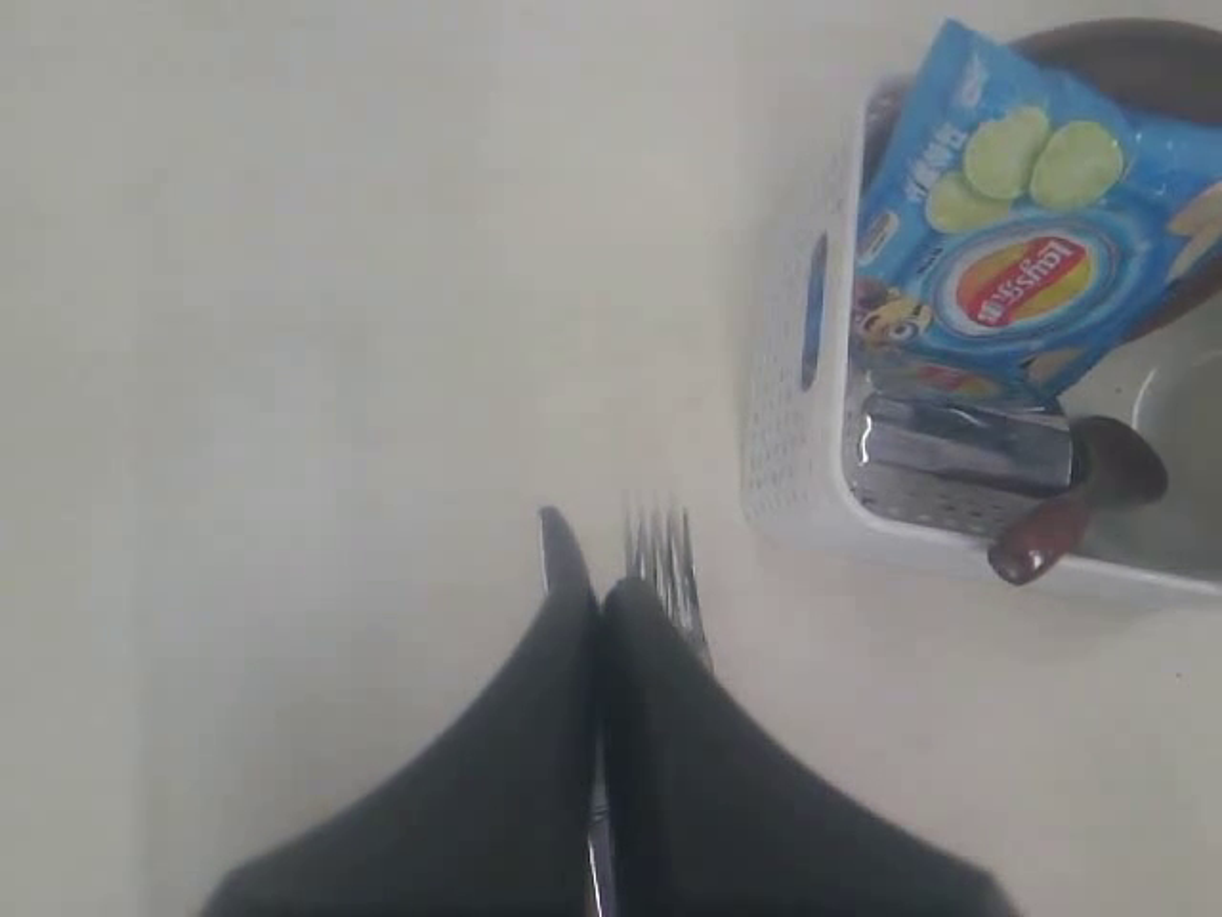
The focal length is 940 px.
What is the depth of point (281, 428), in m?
0.32
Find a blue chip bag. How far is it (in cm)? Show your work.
Position in the image: (1037, 211)
Endpoints: (969, 399), (1094, 91)
Apparent span = √((1094 − 969)² + (399 − 91)²) = 332 px
True span ≈ 10.2 cm
Depth = focal length × true span / apparent span = 940 × 10.2 / 332 = 28.9 cm
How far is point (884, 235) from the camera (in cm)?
28.7
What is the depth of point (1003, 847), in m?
0.35
